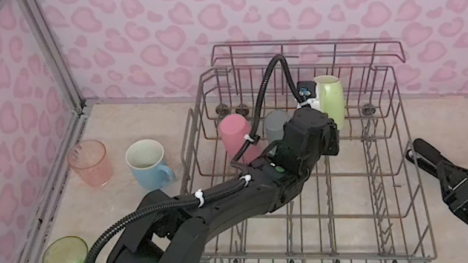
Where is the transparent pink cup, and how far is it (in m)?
(96, 163), 0.991 m
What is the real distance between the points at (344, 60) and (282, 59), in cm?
49.8
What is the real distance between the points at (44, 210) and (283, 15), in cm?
72.7
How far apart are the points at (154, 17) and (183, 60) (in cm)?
13.8
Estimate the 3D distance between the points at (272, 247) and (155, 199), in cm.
44.3
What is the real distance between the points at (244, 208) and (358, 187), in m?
0.495
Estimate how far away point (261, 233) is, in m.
0.975
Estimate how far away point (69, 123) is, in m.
1.242
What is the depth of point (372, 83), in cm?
110.8
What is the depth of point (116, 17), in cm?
106.7
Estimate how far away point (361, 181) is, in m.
1.063
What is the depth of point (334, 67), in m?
1.070
